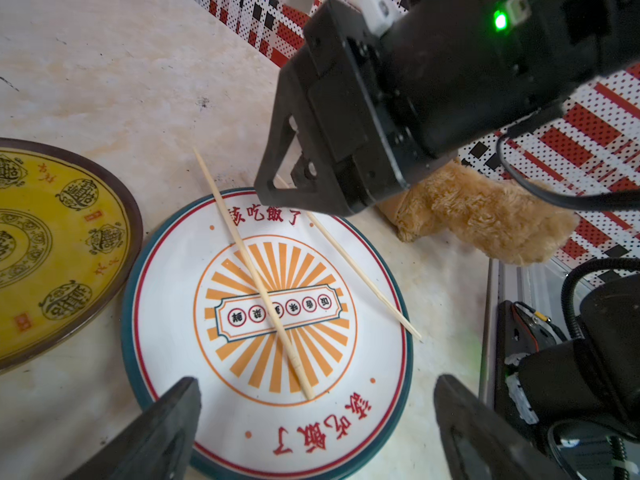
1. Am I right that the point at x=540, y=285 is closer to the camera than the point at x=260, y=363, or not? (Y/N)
N
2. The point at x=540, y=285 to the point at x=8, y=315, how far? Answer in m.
0.534 m
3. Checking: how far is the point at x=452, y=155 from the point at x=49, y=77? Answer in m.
0.348 m
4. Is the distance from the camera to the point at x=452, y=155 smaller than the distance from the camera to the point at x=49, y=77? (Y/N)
Y
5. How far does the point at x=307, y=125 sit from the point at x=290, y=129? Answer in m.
0.022 m
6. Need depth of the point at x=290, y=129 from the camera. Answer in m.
0.140 m
